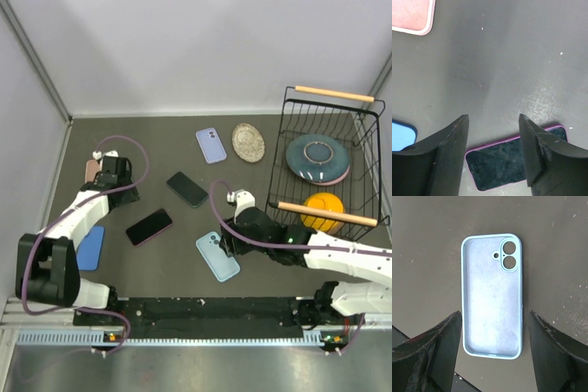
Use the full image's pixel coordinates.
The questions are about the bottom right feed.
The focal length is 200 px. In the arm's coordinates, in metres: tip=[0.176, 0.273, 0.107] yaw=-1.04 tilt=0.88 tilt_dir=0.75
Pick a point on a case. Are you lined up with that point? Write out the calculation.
Case: at (491, 295)
Where the gripper would land, going straight down: (515, 304)
Offset right in the image ≈ -0.030 m
Offset up in the image ≈ 0.010 m
Image right, in the arm's axes = (cos(yaw), sin(yaw)) = (cos(-1.04), sin(-1.04)) = (0.506, -0.862)
Image up, in the arm's axes = (-sin(yaw), cos(yaw)) = (0.862, 0.506)
Move = offset right × image right + offset up × image up = -0.030 × (0.506, -0.862) + 0.010 × (0.862, 0.506) = (-0.007, 0.031) m
Target = tip + move = (0.176, 0.273) + (-0.007, 0.031) = (0.169, 0.304) m
Distance to move = √((-0.007)² + 0.031²) = 0.032 m
Lined up (within 0.02 m)? 0.032 ≥ 0.02, so no
